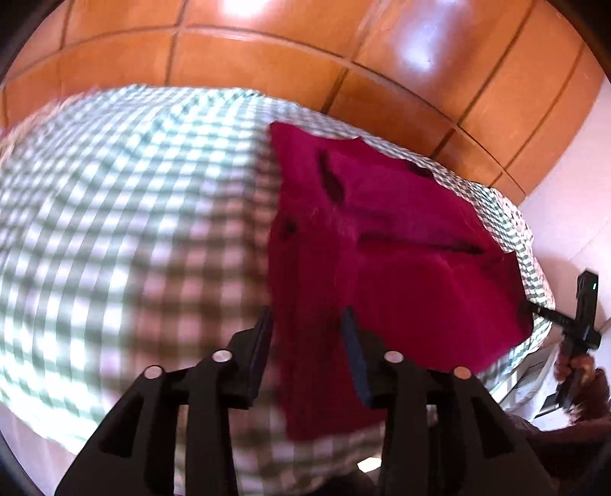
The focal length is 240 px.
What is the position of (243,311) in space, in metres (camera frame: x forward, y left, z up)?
(0.149, 0.041, -0.037)

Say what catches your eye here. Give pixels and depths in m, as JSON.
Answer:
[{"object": "green-and-white checked cloth", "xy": [126, 198], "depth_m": 0.168}]

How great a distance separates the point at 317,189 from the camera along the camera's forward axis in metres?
0.219

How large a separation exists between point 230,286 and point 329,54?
0.533 metres

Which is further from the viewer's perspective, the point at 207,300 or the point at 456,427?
the point at 207,300

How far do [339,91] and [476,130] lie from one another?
19.14 inches

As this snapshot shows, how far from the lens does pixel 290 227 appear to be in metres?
0.190

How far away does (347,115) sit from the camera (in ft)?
1.698

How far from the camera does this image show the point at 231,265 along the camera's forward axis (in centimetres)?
16.7

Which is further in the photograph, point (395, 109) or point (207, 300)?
point (395, 109)

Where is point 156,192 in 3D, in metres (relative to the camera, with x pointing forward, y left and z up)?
(0.185, 0.142, 0.061)

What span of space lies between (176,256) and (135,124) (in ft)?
0.783

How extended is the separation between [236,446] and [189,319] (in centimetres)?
8.6

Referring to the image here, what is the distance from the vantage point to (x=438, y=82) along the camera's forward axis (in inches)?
16.52

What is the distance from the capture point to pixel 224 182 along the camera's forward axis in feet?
0.734

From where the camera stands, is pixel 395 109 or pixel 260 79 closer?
pixel 260 79

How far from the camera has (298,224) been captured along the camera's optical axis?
0.189 meters

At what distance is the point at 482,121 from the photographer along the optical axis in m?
0.498
